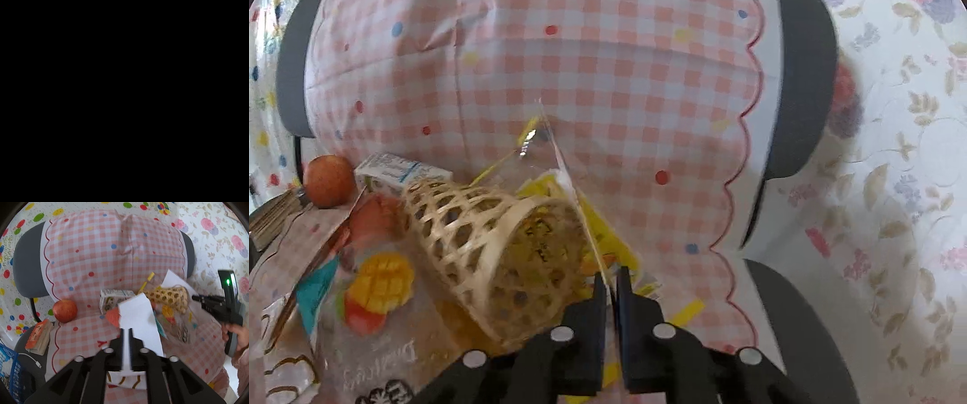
Between the apple at pixel (65, 310) and pixel (47, 345), the distance is 112 millimeters.
Between pixel (80, 296) and the apple at pixel (65, 310), the lens is nearest to the apple at pixel (65, 310).
Subtracting the depth of pixel (136, 356) from that of pixel (75, 321) gives 181 millimeters.
In this image, the depth of the basket at pixel (169, 296) is roughly 233 millimeters.
The range from the camera to pixel (47, 345) is 176 millimeters.
From where the picture was taken, pixel (102, 359) is about 65 millimeters away.
